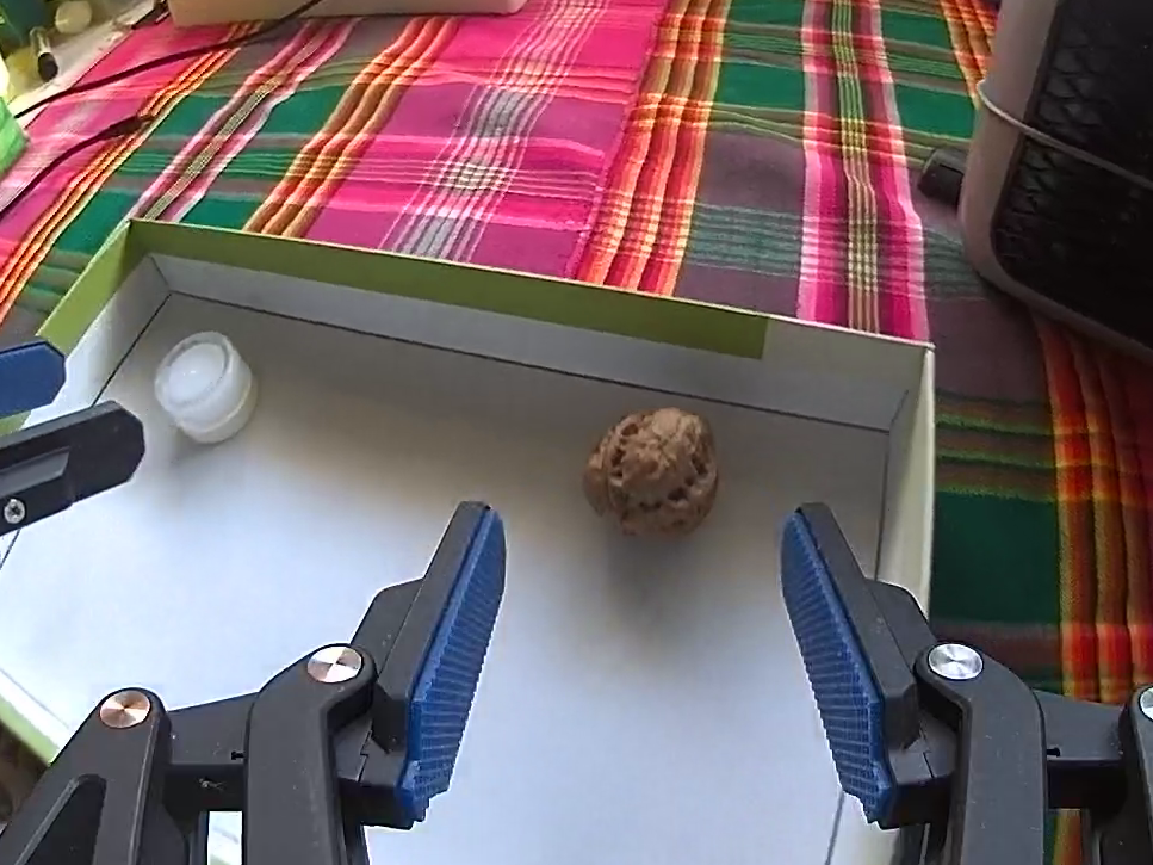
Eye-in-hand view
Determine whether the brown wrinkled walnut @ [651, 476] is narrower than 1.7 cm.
no
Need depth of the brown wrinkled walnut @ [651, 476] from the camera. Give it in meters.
0.147
